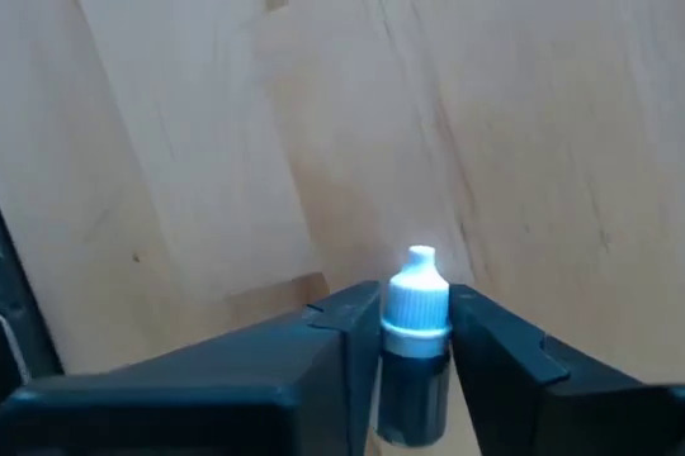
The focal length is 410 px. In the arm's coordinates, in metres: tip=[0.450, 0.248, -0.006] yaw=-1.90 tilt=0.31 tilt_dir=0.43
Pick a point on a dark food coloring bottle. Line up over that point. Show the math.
Dark food coloring bottle: at (416, 332)
Where the gripper would land: (421, 298)
Error right in the picture ≈ 0.002 m
Error up in the picture ≈ -0.003 m
Picture right, in the arm's axes = (cos(yaw), sin(yaw)) = (cos(-1.90), sin(-1.90)) = (-0.323, -0.946)
Picture up, in the arm's axes = (-sin(yaw), cos(yaw)) = (0.946, -0.323)
Move = error right × picture right + error up × picture up = 0.002 × (-0.323, -0.946) + (-0.003) × (0.946, -0.323) = (-0.003, -0.001) m
New position = tip + move = (0.450, 0.248) + (-0.003, -0.001) = (0.447, 0.247) m
Distance to move = √((-0.003)² + (-0.001)²) = 0.003 m
Already lined up (within 0.02 m)? 0.003 < 0.02, so yes
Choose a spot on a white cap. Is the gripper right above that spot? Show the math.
White cap: at (416, 294)
Where the gripper would land: (421, 298)
Error right in the picture ≈ 0.001 m
Error up in the picture ≈ 0.006 m
Picture right, in the arm's axes = (cos(yaw), sin(yaw)) = (cos(-1.90), sin(-1.90)) = (-0.323, -0.946)
Picture up, in the arm's axes = (-sin(yaw), cos(yaw)) = (0.946, -0.323)
Move = error right × picture right + error up × picture up = 0.001 × (-0.323, -0.946) + 0.006 × (0.946, -0.323) = (0.005, -0.003) m
New position = tip + move = (0.450, 0.248) + (0.005, -0.003) = (0.455, 0.245) m
Distance to move = √(0.005² + (-0.003)²) = 0.006 m
Lined up (within 0.02 m)? 0.006 < 0.02, so yes
